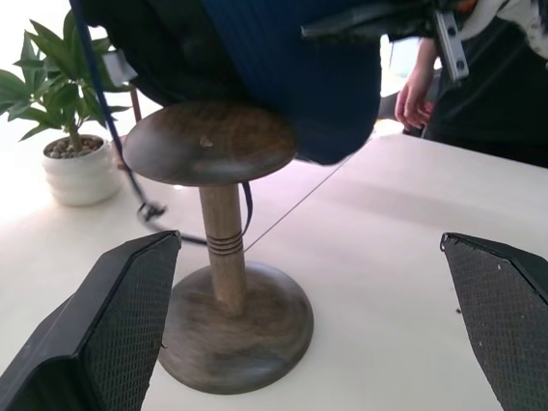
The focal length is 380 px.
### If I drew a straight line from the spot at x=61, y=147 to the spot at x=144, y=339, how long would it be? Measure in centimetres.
50.8 cm.

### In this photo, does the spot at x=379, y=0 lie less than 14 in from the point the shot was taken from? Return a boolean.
True

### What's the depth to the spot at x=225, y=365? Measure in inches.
11.9 in.

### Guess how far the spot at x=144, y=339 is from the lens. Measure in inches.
3.0 in.

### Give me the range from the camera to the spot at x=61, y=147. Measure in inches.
19.8 in.

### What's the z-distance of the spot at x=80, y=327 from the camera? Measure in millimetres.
60 mm.

